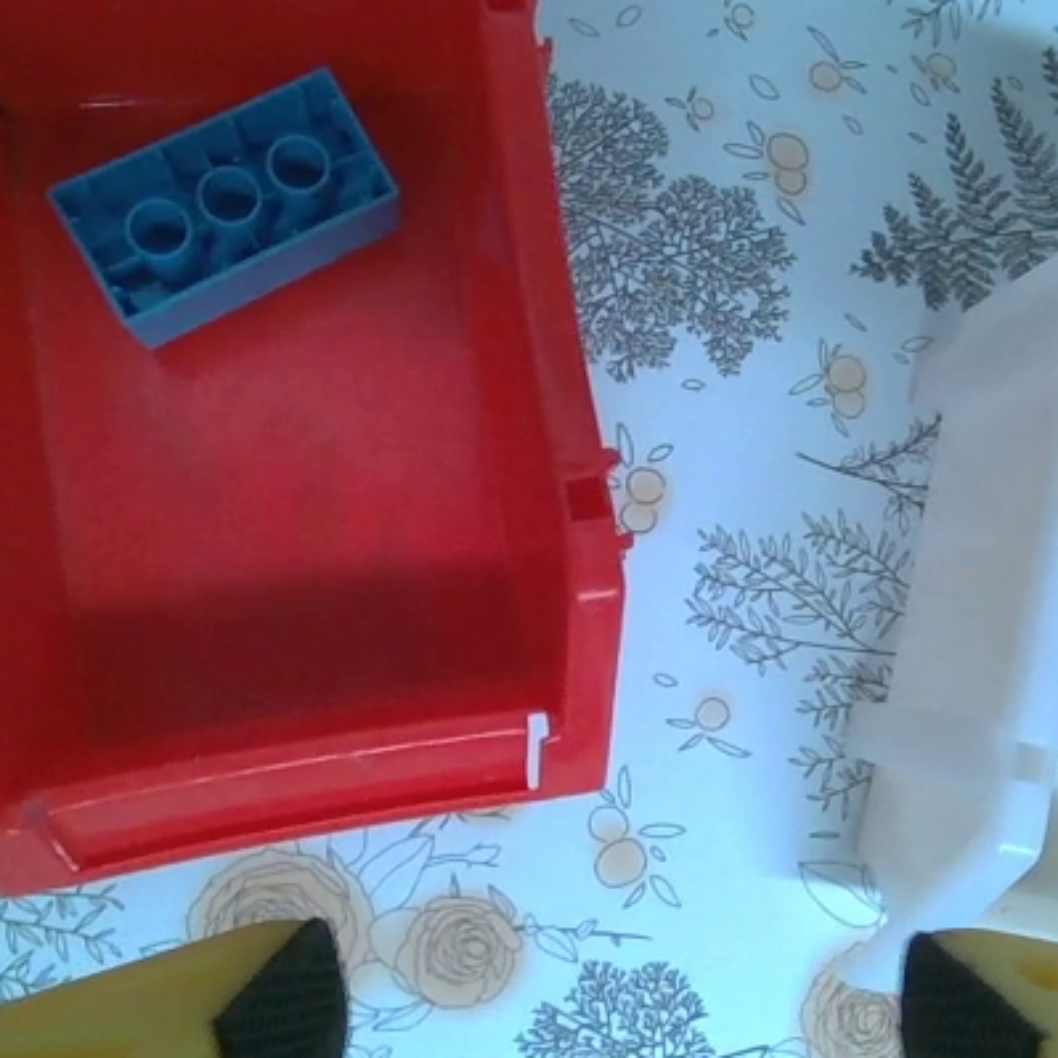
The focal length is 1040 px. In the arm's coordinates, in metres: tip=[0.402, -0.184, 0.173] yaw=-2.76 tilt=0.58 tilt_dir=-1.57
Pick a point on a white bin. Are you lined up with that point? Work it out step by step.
White bin: at (979, 483)
Going straight down, the gripper lands at: (521, 807)
Error right in the image ≈ 0.101 m
Error up in the image ≈ 0.067 m
Image right, in the arm's axes = (cos(yaw), sin(yaw)) = (cos(-2.76), sin(-2.76)) = (-0.928, -0.372)
Image up, in the arm's axes = (-sin(yaw), cos(yaw)) = (0.372, -0.928)
Move = error right × image right + error up × image up = 0.101 × (-0.928, -0.372) + 0.067 × (0.372, -0.928) = (-0.069, -0.100) m
Target = tip + move = (0.402, -0.184) + (-0.069, -0.100) = (0.333, -0.284) m
Distance to move = √((-0.069)² + (-0.100)²) = 0.121 m
Lined up (within 0.02 m)? 0.121 ≥ 0.02, so no
